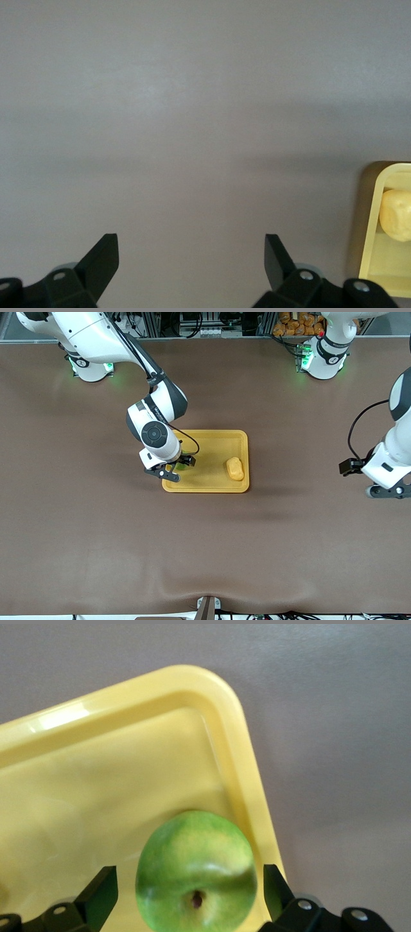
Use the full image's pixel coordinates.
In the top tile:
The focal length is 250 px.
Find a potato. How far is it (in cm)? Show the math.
Pixel: (396, 215)
Edges: (395, 189), (395, 239)
Size in pixels = 239 - 189 = 50 px
Physical size ≈ 8.4 cm
Depth = focal length · physical size / size in pixels = 250 · 8.4 / 50 = 42.0 cm
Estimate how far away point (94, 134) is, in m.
0.466
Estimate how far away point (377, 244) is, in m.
0.457
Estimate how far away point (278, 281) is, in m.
0.119
